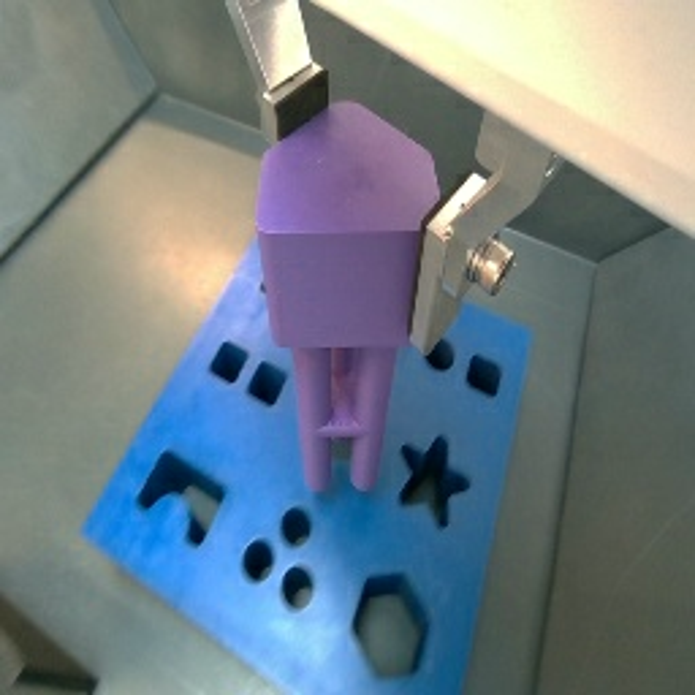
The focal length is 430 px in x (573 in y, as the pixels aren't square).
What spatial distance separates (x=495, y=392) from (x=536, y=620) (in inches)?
4.59

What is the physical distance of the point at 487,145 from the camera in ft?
0.342

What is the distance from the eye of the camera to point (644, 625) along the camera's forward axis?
22.8cm

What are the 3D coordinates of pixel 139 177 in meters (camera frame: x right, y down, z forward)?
(-0.225, -0.143, 0.474)

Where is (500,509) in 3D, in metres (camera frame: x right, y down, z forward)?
(0.118, 0.089, 0.310)

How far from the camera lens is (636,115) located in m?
0.062

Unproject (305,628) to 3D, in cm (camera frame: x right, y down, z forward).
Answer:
(-1.9, 11.7, 23.4)

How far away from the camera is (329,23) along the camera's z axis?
1.310ft

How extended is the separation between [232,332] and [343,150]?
210mm

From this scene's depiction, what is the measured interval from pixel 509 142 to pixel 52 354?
0.407 meters

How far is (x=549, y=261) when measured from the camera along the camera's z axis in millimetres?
411

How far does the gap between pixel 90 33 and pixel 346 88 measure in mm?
316

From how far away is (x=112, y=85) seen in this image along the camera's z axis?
1.657ft

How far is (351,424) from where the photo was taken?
0.195 m

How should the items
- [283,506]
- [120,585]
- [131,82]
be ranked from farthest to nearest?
[131,82], [120,585], [283,506]

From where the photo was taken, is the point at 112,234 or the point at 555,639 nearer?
the point at 555,639

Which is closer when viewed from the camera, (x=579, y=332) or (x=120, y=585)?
(x=120, y=585)

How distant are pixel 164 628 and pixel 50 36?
0.484 meters

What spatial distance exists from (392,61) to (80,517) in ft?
1.284

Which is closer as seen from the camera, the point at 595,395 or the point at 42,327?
the point at 595,395

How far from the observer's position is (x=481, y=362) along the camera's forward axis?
31.0cm

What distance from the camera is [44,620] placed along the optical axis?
11.15 inches

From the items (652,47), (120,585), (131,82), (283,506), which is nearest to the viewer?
(652,47)
